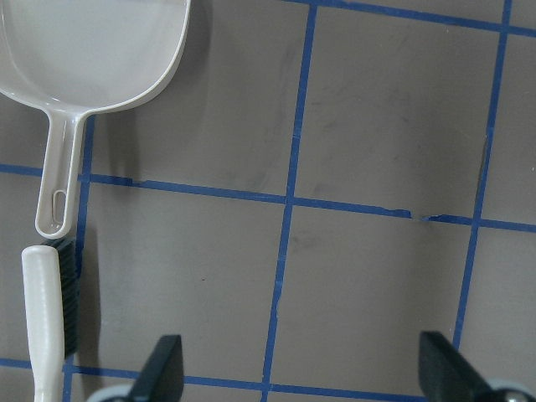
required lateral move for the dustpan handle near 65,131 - Left.
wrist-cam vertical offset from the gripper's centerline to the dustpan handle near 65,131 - Up: 4.3 in.
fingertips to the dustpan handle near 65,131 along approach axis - 10.6 in.
